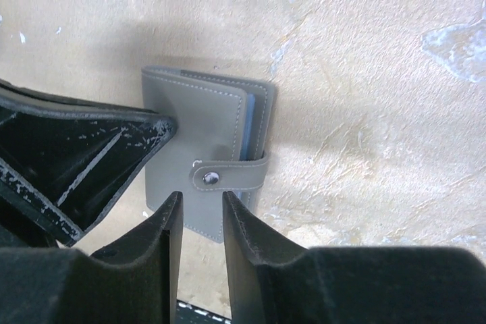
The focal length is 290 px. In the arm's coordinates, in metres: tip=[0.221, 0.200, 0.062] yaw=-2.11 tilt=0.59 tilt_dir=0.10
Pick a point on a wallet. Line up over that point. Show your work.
Wallet: pixel (210, 162)
Where the gripper would land: (220, 173)
Gap right in the image ≈ -0.006 m
Gap up in the image ≈ 0.007 m
Image right, in the arm's axes = (cos(yaw), sin(yaw)) = (cos(-2.11), sin(-2.11)) = (-0.513, -0.858)
Image up, in the arm's axes = (-sin(yaw), cos(yaw)) = (0.858, -0.513)
Move = gap right · image right + gap up · image up = -0.006 · (-0.513, -0.858) + 0.007 · (0.858, -0.513) = (0.009, 0.002) m
New position = tip + move = (0.221, 0.200) + (0.009, 0.002) = (0.230, 0.202) m
Distance to move = √(0.009² + 0.002²) = 0.009 m
Lined up already (within 0.02 m)? 0.009 < 0.02, so yes
